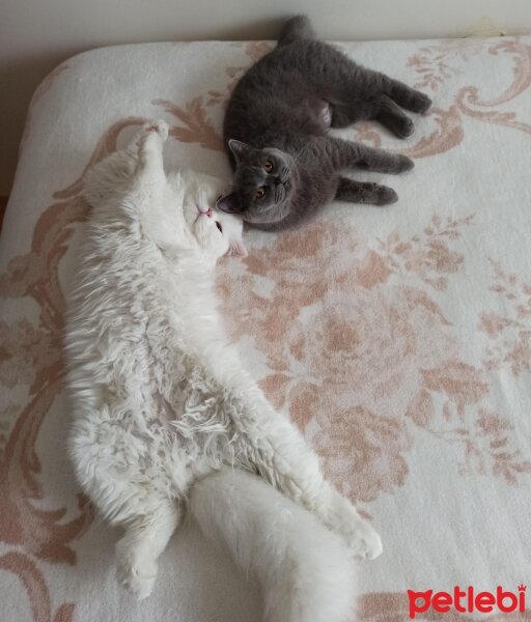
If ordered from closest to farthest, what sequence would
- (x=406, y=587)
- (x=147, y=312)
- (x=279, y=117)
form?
(x=406, y=587) → (x=147, y=312) → (x=279, y=117)

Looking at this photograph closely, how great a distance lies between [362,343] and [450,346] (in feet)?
0.59

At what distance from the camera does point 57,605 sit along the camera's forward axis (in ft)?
2.91

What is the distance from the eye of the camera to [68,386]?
1.03 m

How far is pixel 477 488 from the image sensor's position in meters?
0.94

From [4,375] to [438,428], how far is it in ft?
2.85

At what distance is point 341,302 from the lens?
44.9 inches

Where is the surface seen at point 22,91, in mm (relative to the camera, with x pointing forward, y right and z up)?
(1626, -753, 680)

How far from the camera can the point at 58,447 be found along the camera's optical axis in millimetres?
1013

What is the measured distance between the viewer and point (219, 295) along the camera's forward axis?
1172 millimetres

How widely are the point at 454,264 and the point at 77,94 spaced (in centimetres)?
102

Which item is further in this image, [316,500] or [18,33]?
[18,33]

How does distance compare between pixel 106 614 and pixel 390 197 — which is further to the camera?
pixel 390 197

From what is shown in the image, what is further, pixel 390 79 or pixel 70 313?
pixel 390 79

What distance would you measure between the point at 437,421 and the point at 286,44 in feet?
3.32

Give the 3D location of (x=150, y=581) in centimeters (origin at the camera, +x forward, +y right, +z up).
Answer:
(87, -19, -45)

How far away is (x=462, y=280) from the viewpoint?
1.14 m

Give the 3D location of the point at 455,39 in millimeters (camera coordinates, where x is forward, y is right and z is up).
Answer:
(1403, 509, 725)

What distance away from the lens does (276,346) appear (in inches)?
43.8

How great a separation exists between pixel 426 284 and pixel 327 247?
0.77 ft

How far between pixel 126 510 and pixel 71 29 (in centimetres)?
127

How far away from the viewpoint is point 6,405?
40.9 inches

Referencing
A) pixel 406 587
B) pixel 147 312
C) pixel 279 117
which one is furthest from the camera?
pixel 279 117
